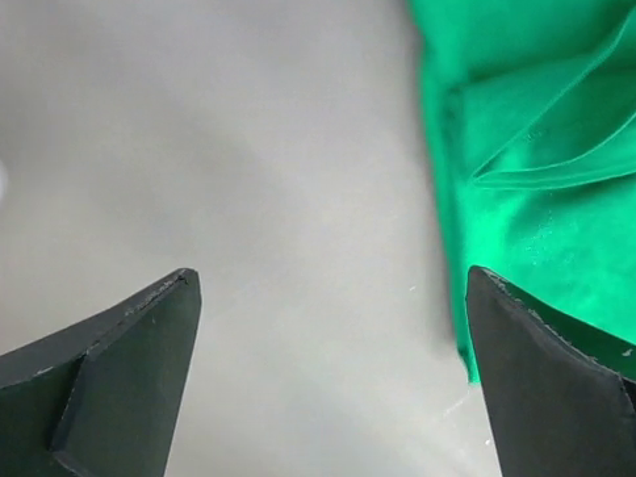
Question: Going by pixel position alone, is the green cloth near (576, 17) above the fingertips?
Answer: Yes

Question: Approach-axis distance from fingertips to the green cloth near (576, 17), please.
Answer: 14.1 centimeters

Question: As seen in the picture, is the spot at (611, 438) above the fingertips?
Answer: No

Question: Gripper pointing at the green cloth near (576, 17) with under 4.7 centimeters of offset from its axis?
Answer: No

